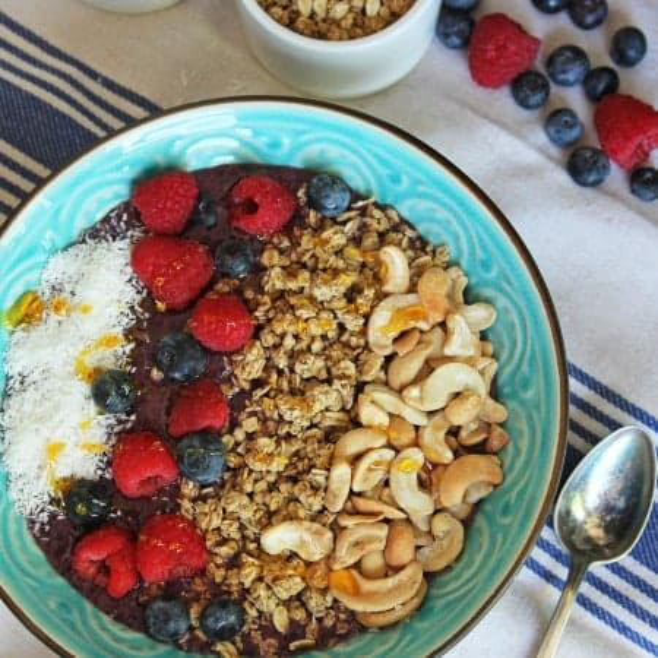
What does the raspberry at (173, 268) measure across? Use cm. Something like 1.9 centimeters.
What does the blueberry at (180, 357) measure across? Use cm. Something like 1.3 centimeters.
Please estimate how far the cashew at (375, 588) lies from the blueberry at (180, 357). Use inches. They're about 3.3 inches apart.
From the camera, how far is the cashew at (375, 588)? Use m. Somewhere near 0.487 meters.
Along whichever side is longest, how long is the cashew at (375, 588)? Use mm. close to 24 millimeters
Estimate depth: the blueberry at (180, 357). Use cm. Estimated at 50.0 centimeters.
